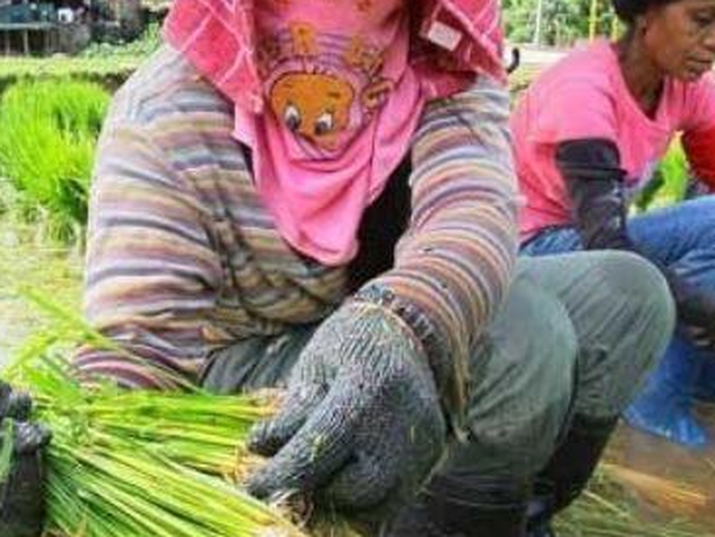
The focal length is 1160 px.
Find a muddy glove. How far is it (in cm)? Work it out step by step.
Position in the image: (353, 414)
Endpoints: (312, 498), (400, 318)
Span in the image = √((400 - 312)² + (498 - 318)²) = 200 px
Actual span ≈ 15.5 cm
Distance from the camera = focal length · actual span / span in the image = 1160 · 15.5 / 200 = 89.9 cm
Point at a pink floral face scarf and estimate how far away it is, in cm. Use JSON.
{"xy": [333, 34], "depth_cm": 114.7}
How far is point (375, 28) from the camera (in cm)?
115.7
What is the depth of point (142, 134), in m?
1.123
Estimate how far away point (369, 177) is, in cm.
116.0
